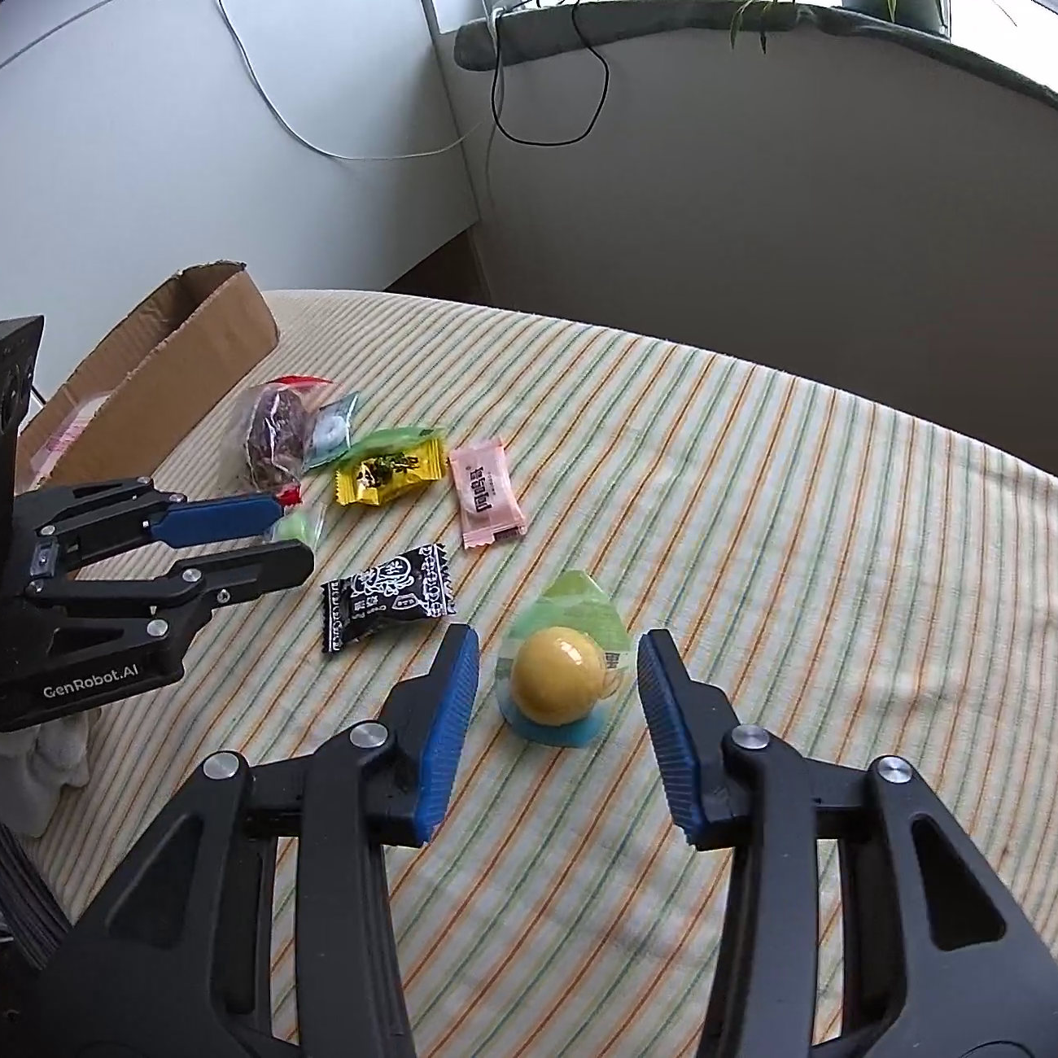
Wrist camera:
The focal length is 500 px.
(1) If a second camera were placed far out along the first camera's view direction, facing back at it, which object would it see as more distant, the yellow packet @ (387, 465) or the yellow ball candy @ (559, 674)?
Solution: the yellow ball candy
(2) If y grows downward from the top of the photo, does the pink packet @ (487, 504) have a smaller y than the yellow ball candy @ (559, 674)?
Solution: yes
